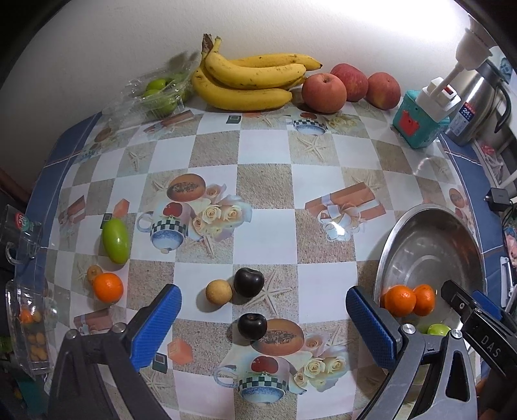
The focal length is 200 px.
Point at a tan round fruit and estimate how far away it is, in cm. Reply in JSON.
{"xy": [218, 290], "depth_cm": 16.9}
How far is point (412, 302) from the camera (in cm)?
14.5
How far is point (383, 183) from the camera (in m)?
0.224
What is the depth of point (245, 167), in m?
0.234
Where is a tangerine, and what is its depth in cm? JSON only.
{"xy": [399, 301], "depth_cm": 14.9}
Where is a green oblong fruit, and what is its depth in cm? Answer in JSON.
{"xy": [115, 238], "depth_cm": 18.0}
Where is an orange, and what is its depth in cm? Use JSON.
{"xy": [108, 288], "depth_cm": 16.0}
